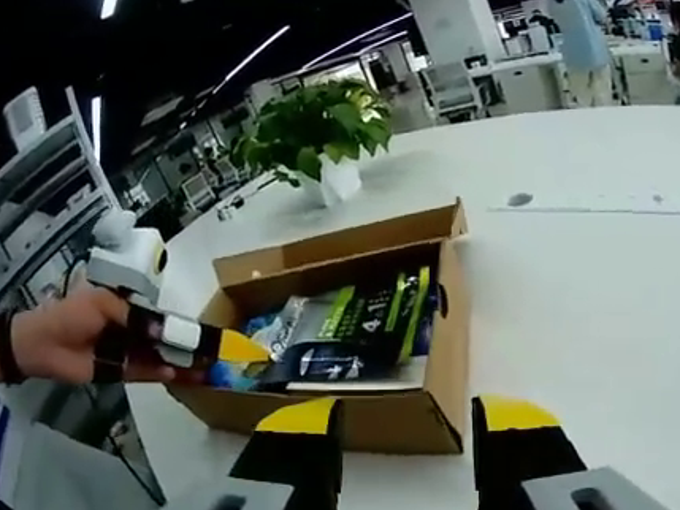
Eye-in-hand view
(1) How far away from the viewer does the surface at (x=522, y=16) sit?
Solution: 408.3 centimeters.
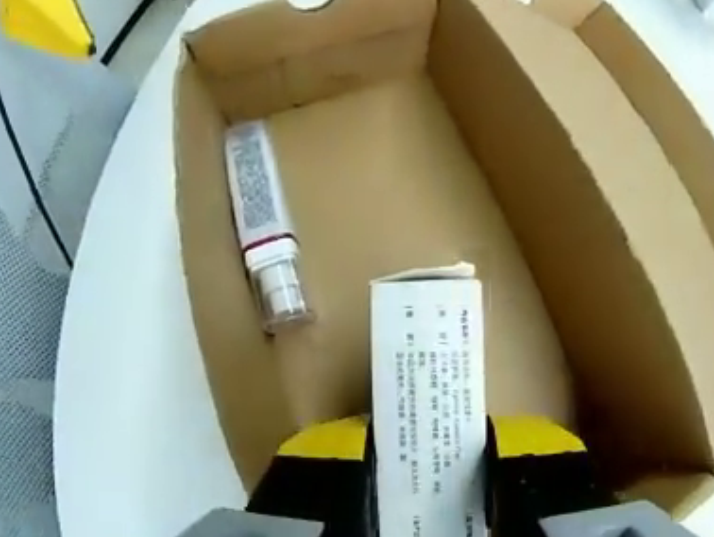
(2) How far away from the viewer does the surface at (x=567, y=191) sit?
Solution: 14.8 centimeters.
